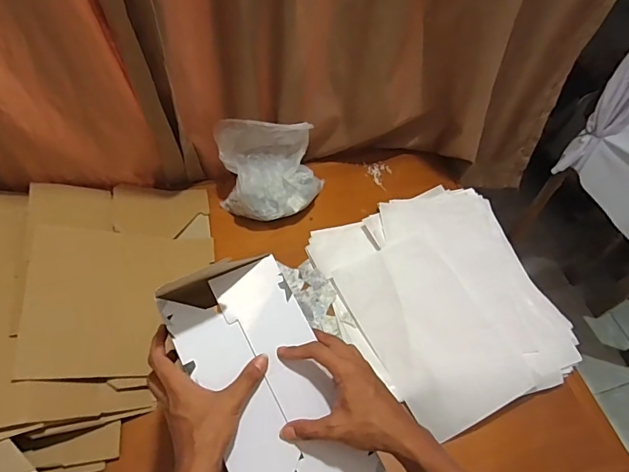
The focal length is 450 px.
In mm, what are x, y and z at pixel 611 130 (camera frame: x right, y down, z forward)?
(657, -234, 998)

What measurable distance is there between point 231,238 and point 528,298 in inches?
23.42

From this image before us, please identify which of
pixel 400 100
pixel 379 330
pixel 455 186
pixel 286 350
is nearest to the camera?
pixel 286 350

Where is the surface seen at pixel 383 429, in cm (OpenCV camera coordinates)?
(6.6, 18.5, 42.9)

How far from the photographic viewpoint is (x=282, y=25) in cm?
73.4

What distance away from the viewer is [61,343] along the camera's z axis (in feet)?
2.336

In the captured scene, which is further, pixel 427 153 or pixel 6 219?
pixel 427 153

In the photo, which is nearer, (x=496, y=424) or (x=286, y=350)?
(x=286, y=350)

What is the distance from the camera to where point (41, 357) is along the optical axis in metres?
0.688

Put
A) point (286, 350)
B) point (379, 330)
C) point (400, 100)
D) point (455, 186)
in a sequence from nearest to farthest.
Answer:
point (286, 350)
point (379, 330)
point (400, 100)
point (455, 186)

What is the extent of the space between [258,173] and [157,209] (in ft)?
0.736

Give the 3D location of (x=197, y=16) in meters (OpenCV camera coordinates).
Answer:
(-0.188, -0.354, 0.727)

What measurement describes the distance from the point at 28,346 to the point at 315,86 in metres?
0.663

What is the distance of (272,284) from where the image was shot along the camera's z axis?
1.774ft

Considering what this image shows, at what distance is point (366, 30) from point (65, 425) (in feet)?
2.613

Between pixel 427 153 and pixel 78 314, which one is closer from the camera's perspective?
pixel 78 314

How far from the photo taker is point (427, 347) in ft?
2.620

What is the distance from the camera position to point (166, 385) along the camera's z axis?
1.508 feet

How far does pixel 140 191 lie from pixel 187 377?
0.593 m

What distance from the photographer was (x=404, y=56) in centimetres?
87.1

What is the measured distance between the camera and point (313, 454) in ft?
1.551

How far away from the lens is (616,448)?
72.1 centimetres

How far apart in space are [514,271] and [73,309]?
2.651ft
